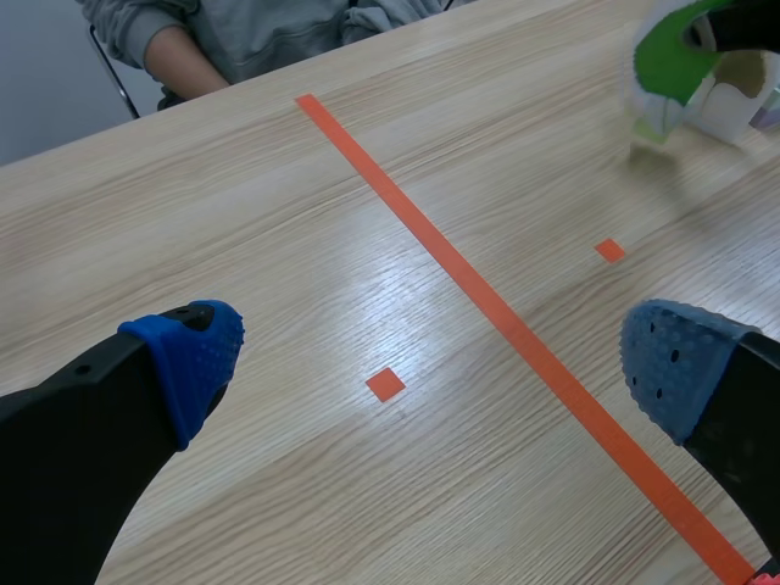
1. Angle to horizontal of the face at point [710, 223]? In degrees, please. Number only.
0
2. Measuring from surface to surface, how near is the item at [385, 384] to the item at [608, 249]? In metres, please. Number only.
0.19
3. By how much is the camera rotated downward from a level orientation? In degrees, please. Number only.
57
